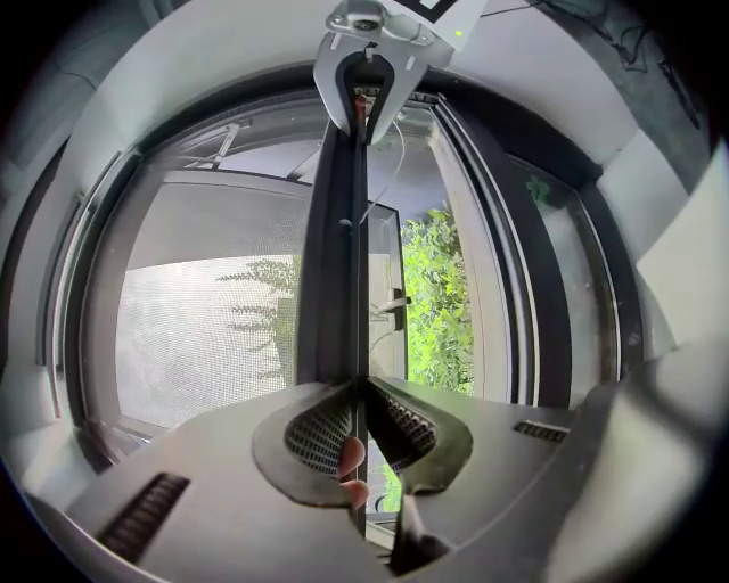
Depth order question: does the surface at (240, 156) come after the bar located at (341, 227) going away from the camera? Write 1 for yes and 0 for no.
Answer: 1
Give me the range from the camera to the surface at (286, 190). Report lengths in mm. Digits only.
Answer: 423
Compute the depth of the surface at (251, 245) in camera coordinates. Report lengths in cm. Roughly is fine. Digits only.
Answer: 37
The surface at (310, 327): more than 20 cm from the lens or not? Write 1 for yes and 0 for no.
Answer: 0
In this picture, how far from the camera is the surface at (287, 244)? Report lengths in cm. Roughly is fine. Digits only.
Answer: 41
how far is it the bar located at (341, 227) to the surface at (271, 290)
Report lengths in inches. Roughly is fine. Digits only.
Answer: 12
